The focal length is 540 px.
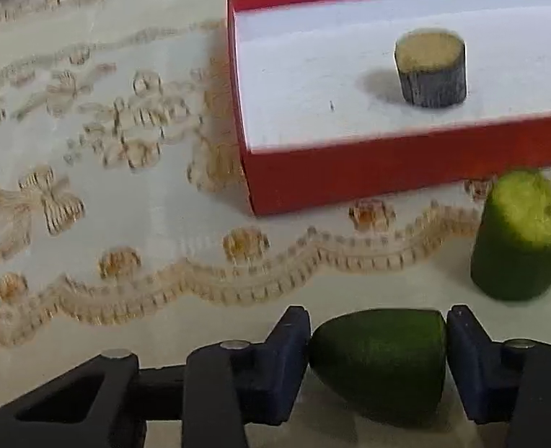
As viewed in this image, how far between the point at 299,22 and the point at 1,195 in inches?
8.83

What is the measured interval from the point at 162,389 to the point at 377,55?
27.5 cm

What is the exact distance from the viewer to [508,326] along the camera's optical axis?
0.17m

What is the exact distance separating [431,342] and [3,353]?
0.16m

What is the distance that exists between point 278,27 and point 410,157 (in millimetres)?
186

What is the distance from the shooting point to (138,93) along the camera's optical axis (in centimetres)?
32.6

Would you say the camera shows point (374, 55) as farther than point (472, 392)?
Yes

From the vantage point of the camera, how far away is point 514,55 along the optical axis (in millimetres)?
309

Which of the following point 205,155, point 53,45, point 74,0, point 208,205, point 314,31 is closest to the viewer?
point 208,205

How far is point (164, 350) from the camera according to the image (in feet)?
0.61

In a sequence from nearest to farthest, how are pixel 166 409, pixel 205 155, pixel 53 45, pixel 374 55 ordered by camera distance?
pixel 166 409
pixel 205 155
pixel 374 55
pixel 53 45

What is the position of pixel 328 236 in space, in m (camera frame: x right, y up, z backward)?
(0.021, -0.005, -0.217)

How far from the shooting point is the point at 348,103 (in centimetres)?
28.2

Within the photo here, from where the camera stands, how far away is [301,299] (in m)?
0.20

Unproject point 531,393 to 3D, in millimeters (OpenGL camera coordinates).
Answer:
(40, -28, -76)

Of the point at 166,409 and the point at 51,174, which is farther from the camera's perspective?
the point at 51,174

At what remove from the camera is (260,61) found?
0.33 metres

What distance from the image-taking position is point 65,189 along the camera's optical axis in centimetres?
26.1

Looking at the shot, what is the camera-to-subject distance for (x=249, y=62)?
0.33m

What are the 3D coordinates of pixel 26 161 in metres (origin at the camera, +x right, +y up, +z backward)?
(-0.145, 0.033, -0.286)

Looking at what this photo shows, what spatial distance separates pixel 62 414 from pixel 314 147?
14.3 centimetres

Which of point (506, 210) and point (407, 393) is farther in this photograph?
point (506, 210)

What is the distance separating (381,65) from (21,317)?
24.0 centimetres
